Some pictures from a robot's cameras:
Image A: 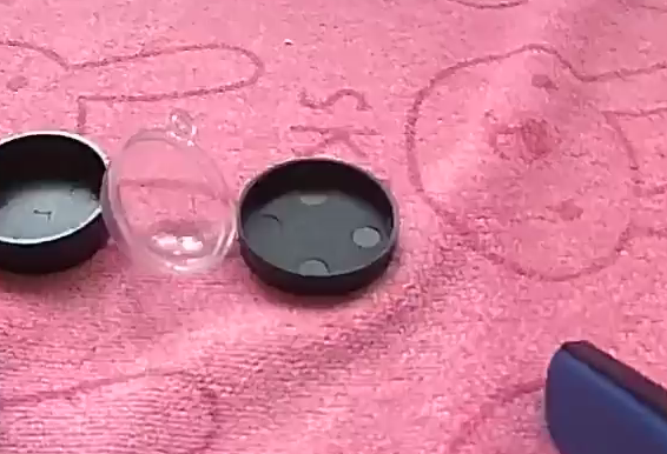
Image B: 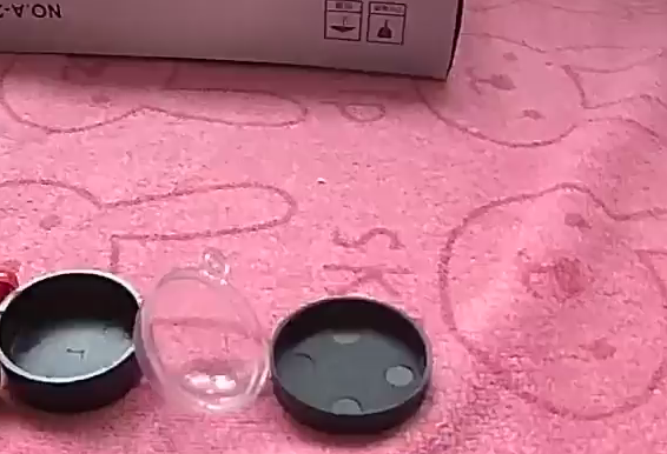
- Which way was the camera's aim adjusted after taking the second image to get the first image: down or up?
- down
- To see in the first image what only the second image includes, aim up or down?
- up
